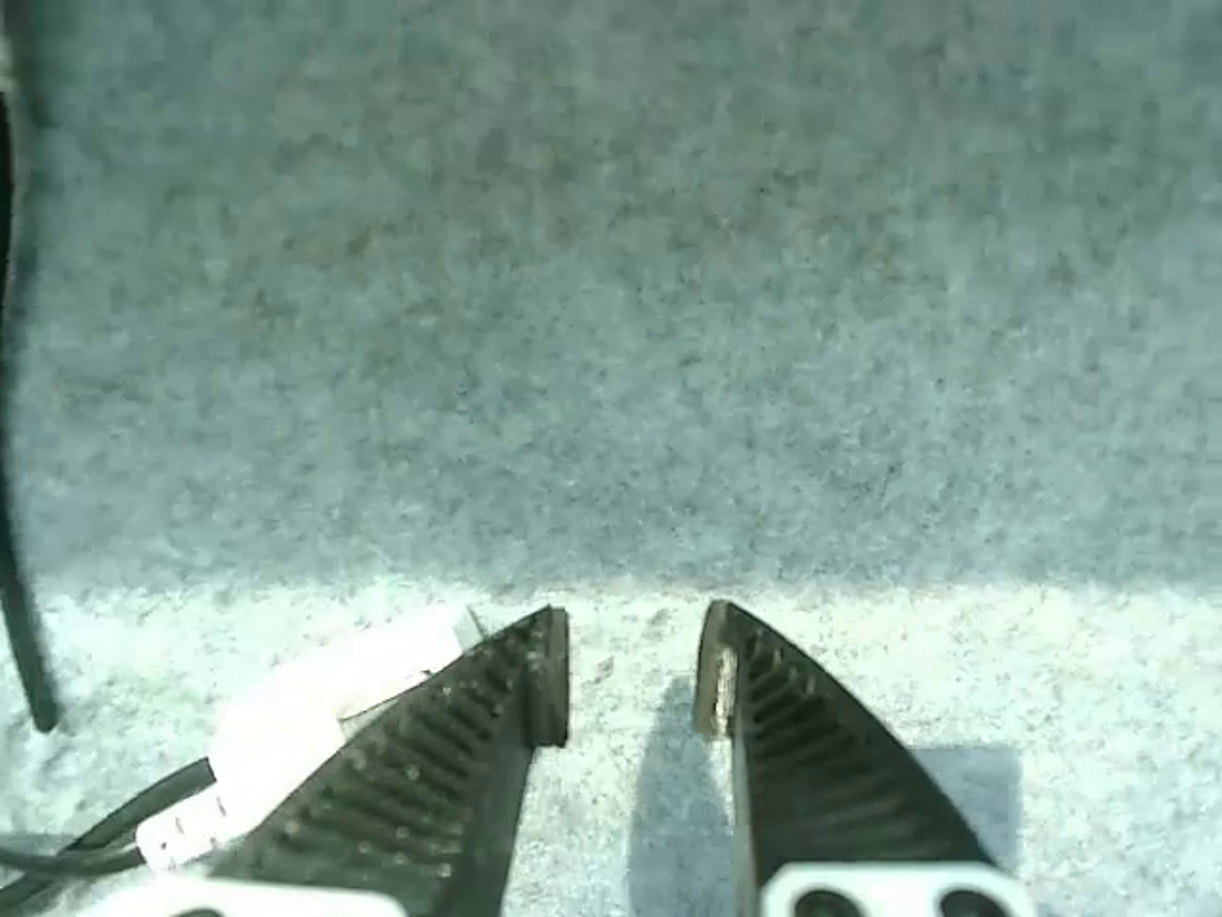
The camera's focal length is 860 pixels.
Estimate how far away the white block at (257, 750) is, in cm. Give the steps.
Real size ≈ 8.1 cm
Endpoints: (140, 849), (435, 603)
Size in the image = √((435 − 140)² + (849 − 603)²) = 384 px
Depth = focal length × real size / size in the image = 860 × 8.1 / 384 = 18.1 cm
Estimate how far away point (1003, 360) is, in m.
0.17
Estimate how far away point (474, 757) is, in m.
0.09
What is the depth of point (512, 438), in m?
0.17
